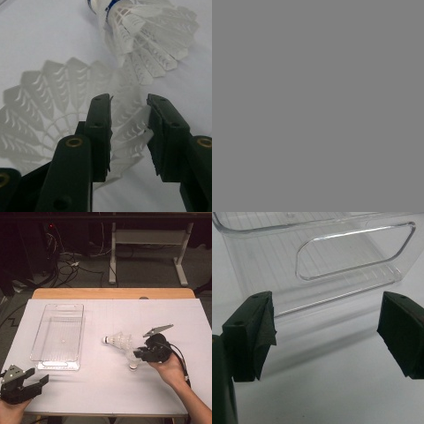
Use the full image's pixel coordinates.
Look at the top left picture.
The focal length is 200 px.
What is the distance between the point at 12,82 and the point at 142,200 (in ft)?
0.489

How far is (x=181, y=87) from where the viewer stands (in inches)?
6.20

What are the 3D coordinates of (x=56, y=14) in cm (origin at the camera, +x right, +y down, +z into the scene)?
(-5.1, -9.5, 20.9)

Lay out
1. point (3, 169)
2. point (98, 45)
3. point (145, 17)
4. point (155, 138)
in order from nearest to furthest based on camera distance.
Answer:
point (3, 169) → point (155, 138) → point (145, 17) → point (98, 45)

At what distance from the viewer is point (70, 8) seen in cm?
20.9

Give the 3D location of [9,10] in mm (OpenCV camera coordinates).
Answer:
(-105, -104, 223)

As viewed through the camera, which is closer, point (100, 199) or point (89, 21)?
point (100, 199)

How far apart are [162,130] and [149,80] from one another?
0.296ft

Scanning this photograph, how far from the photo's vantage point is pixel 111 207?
0.444 ft

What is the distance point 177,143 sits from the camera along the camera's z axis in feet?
0.247

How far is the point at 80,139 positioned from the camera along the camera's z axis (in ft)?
0.243

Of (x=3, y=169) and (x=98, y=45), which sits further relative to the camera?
(x=98, y=45)

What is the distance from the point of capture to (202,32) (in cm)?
17.2

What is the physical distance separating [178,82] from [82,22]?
0.361 ft

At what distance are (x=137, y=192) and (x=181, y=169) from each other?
69 mm

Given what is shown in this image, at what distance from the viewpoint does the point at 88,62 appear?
0.181 m

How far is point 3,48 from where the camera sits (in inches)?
8.05

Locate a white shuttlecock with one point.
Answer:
(56, 116)
